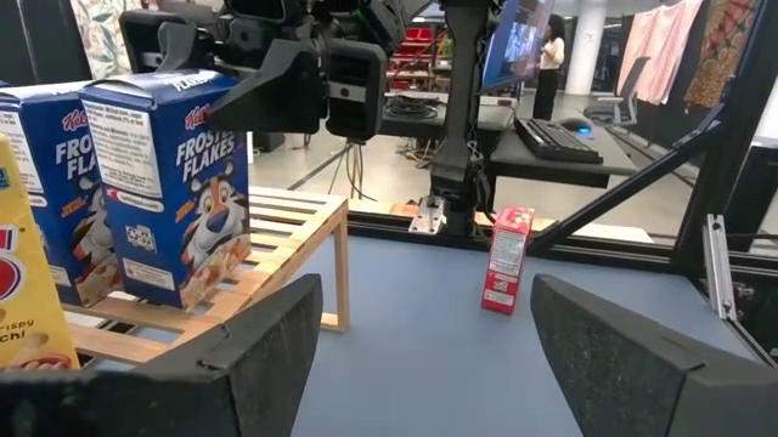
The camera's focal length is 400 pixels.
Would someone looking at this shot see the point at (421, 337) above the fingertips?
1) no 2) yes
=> 1
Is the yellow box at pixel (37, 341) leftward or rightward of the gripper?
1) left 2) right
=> 1
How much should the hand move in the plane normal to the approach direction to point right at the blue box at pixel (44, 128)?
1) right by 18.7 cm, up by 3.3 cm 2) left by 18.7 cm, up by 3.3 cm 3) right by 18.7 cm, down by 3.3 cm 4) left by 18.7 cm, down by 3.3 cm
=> 2
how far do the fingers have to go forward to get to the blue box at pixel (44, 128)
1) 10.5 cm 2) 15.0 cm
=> 1
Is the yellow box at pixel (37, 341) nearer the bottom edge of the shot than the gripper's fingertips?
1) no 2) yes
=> 2
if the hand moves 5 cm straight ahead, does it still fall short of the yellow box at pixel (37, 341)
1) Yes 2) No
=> 2
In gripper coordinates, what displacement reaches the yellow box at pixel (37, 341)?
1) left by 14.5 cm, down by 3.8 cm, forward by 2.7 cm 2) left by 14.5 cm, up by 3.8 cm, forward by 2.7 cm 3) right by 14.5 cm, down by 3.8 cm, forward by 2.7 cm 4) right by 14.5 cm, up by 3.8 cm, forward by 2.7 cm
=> 1
